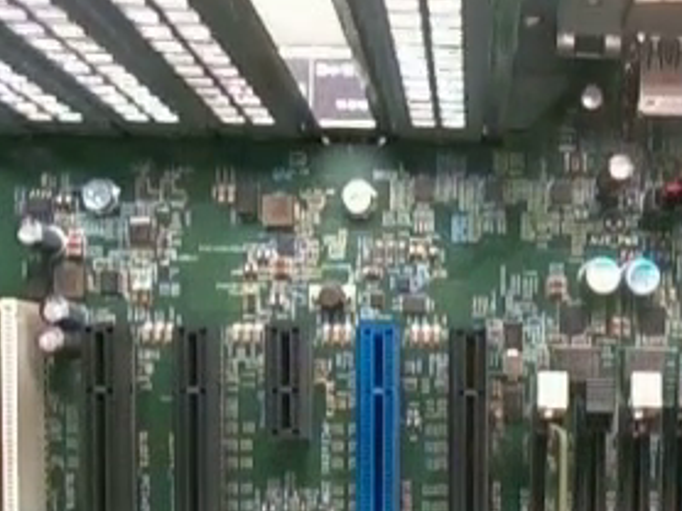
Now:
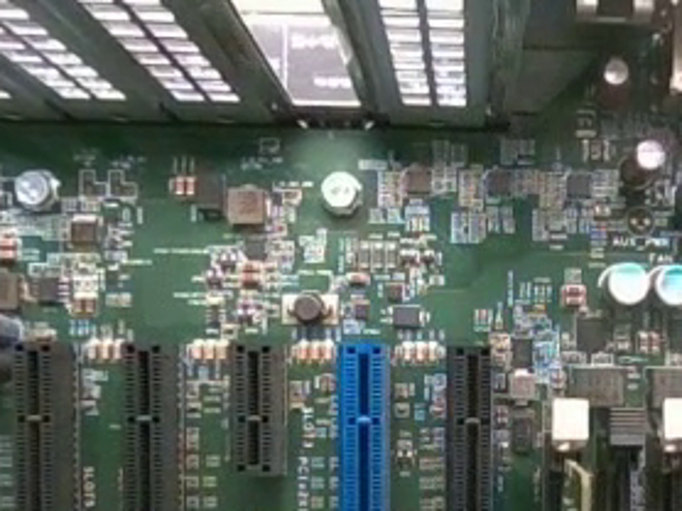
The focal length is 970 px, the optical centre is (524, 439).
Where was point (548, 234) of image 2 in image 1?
[535, 234]
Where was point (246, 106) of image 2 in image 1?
[280, 127]
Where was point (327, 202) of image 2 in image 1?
[347, 207]
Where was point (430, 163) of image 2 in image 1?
[434, 173]
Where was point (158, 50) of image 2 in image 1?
[209, 79]
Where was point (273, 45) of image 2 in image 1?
[302, 73]
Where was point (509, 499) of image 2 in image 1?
[502, 461]
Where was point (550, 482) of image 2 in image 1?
[537, 445]
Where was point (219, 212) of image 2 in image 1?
[254, 215]
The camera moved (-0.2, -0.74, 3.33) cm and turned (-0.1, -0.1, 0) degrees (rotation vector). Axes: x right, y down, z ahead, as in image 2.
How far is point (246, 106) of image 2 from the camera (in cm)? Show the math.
In image 1: (280, 127)
Lens distortion: small
Corrected for the turn = (280, 127) rotated by (0.1, 0.1, 0) degrees = (282, 125)
Parallax in x = 282 - 246 = 36 px
Pixels from centre = 282 - 524 = -242 px
Depth = (focal length × move right - pixels from centre × move ahead) / parallax = (970 × (-0.2) - (-242) × 3.33) / 36 = (-194 - (-805.86)) / 36 = 611.86 / 36 = 17.0 cm
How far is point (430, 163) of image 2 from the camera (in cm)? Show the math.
In image 1: (434, 173)
Lens distortion: small
Corrected for the turn = (434, 173) rotated by (0.1, 0.1, 0) degrees = (436, 171)
Parallax in y = 171 - 163 = 8 px, too small to triangulate
Depth ≈ 19.2 cm
